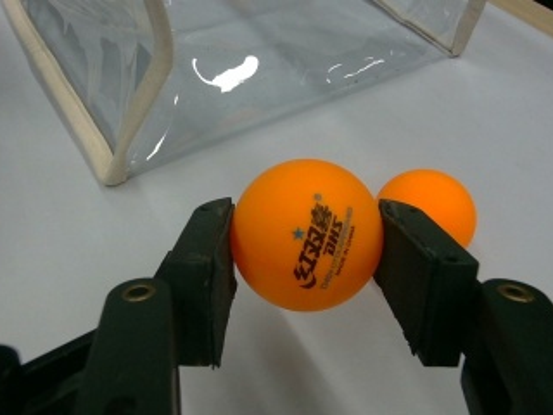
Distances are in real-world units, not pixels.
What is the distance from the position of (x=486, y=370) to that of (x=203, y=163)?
0.150 meters

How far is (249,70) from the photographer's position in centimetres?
23.3

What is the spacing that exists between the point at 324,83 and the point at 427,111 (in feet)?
0.210

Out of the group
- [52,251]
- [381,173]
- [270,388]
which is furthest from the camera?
[381,173]

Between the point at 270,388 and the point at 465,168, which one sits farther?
the point at 465,168

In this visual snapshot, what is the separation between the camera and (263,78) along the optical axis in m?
0.229

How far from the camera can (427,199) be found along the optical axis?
5.41 inches

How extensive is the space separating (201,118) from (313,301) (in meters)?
0.155

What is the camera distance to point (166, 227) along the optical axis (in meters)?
0.162

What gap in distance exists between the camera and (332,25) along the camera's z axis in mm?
272

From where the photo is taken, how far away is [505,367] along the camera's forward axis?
0.179 ft

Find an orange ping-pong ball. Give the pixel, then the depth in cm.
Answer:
(306,234), 6.6 cm

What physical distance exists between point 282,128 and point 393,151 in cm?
6.0

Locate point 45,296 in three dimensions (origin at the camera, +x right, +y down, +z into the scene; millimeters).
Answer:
(-87, 34, 141)

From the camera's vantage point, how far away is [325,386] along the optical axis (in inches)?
5.12

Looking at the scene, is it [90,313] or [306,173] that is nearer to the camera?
[306,173]

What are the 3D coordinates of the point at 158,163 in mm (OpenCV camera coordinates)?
(-58, -22, 183)

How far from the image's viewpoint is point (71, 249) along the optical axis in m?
0.153
